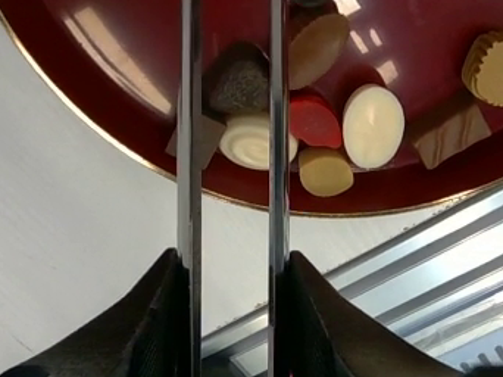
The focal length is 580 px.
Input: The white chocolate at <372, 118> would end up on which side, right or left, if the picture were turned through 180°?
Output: left
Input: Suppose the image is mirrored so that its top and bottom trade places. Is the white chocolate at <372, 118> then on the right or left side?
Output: right
